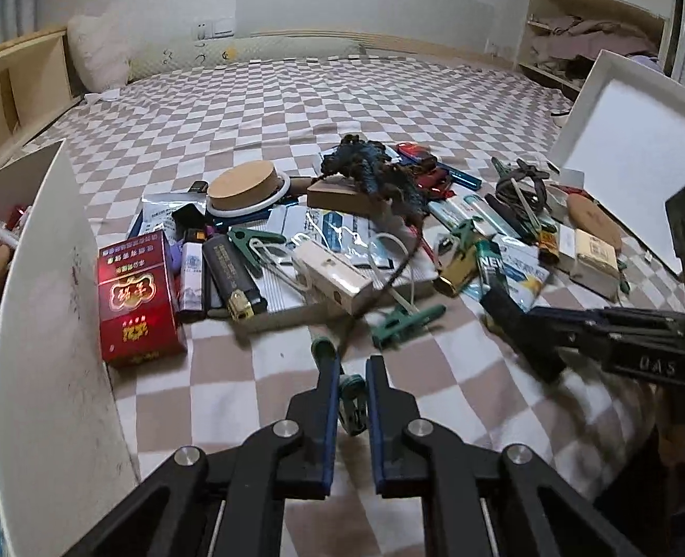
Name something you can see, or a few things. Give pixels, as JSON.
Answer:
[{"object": "white container", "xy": [48, 293]}]

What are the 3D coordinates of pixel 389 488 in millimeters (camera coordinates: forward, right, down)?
(66, 11, 51)

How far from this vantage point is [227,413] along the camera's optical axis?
0.158 m

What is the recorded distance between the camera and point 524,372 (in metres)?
0.183

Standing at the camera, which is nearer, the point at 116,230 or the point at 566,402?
the point at 566,402

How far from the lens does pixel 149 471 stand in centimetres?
12.8

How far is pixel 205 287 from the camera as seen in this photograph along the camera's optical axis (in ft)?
0.714

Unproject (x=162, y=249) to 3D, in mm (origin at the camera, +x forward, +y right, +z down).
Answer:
(196, -124, -21)

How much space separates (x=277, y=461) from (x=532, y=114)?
102.2cm

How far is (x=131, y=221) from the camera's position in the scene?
0.950 feet

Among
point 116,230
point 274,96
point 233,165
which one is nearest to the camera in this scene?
point 116,230

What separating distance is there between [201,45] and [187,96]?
0.477 m

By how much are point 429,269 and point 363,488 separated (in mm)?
156

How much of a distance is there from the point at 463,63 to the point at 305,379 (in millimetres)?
1501

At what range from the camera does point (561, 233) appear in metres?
0.280

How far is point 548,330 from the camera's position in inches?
6.35

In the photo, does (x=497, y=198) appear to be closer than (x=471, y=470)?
No

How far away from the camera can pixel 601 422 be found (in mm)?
151
